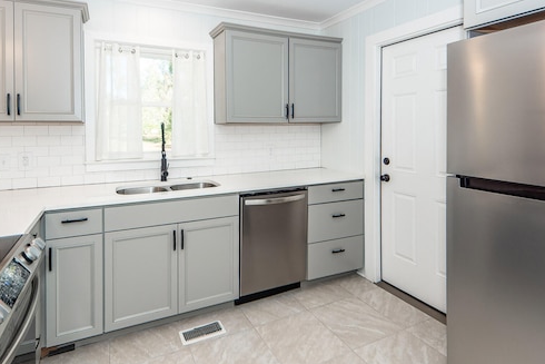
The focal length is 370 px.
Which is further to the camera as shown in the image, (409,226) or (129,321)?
(409,226)

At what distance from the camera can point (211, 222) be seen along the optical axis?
102 inches

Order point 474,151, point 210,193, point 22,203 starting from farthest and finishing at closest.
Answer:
point 210,193
point 22,203
point 474,151

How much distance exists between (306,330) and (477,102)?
1.77m

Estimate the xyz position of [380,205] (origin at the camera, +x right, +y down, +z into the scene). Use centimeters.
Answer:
(95, 21, 329)

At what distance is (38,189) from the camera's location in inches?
101

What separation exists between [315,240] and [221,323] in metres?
1.04

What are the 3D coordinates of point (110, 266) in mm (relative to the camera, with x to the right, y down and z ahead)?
(-1022, 534, 2228)

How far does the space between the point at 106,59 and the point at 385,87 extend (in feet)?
7.42

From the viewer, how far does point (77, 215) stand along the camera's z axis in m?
2.11

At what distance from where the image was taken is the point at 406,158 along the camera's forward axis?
9.91 ft

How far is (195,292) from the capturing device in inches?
99.9

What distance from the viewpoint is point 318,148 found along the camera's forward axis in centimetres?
394

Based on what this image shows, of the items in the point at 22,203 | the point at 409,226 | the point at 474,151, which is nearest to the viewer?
the point at 474,151

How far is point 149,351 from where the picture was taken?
2198 mm

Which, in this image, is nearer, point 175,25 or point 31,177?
point 31,177

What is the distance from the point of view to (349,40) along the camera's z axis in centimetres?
347

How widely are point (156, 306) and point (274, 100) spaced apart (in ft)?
6.31

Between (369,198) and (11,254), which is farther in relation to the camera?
(369,198)

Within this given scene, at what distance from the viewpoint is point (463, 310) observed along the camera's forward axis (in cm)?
147

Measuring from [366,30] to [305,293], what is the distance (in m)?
2.30

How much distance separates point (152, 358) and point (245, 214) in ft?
3.74

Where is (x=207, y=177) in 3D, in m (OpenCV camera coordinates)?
(-0.59, -0.04, 3.25)
